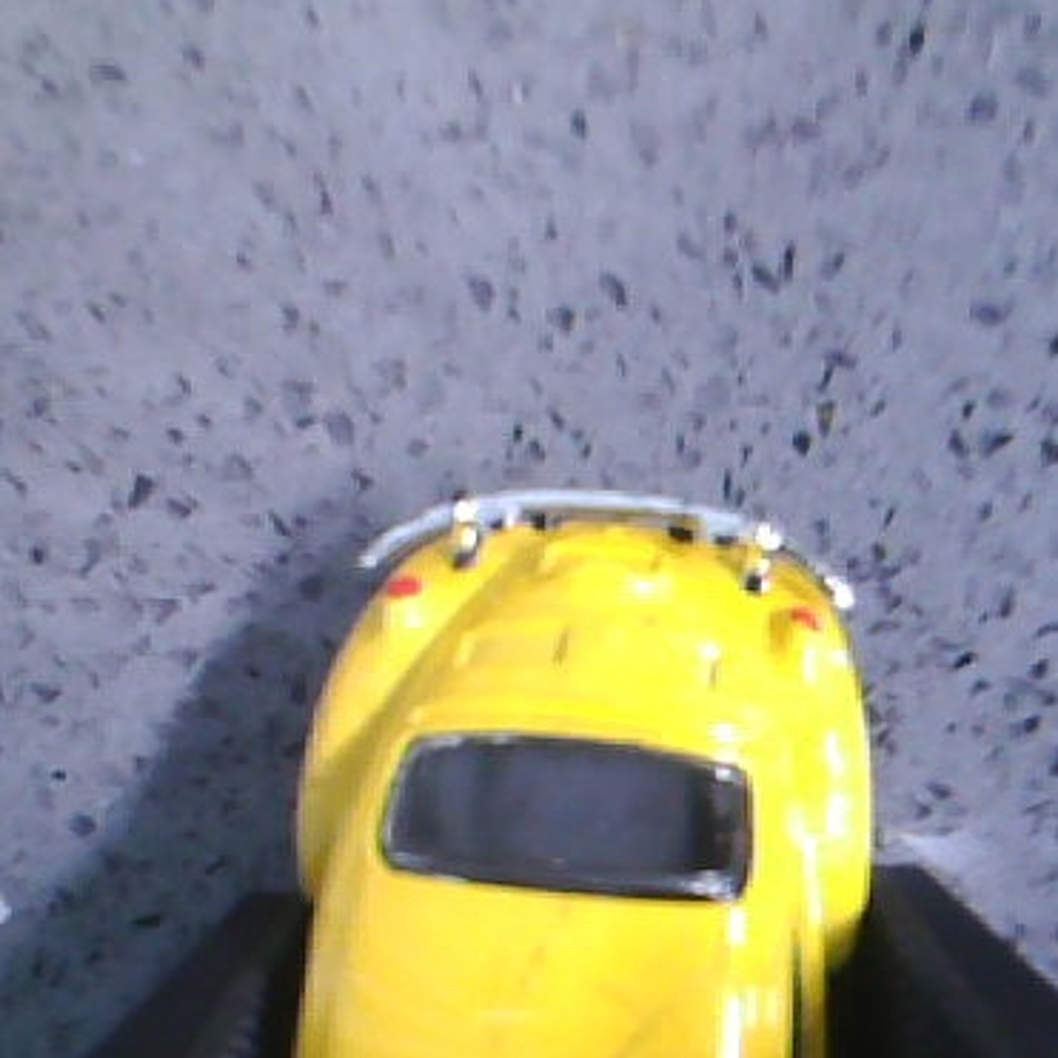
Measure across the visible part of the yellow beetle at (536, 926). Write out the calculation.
True span: about 4.0 cm
Opposite edges: (314, 919), (852, 938)
Span in the image = sqrt((852 - 314)^2 + (938 - 919)^2) = 538 px
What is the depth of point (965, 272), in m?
0.146
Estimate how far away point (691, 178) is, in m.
0.147
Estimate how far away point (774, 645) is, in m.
0.106
